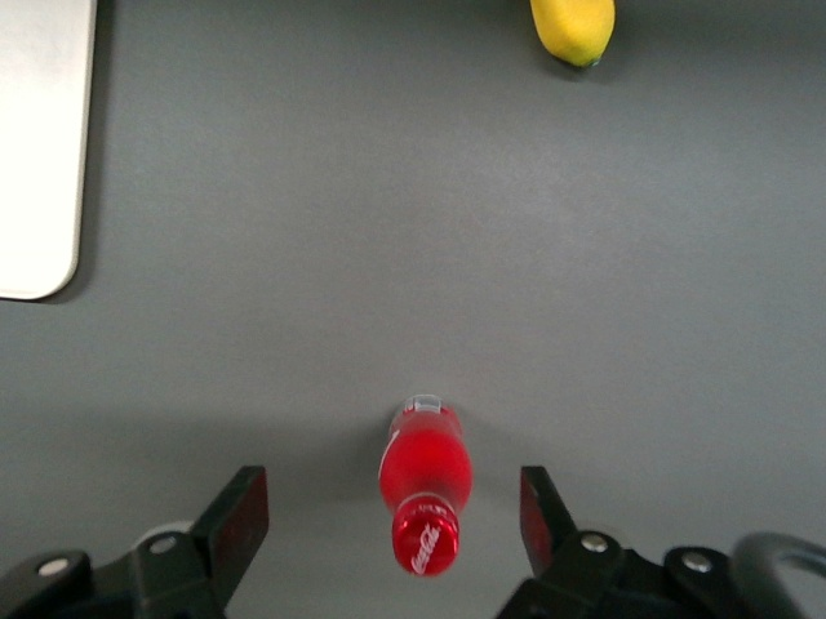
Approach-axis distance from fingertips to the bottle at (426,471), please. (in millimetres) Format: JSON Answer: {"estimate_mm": 85}
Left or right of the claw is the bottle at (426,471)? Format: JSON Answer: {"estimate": "right"}
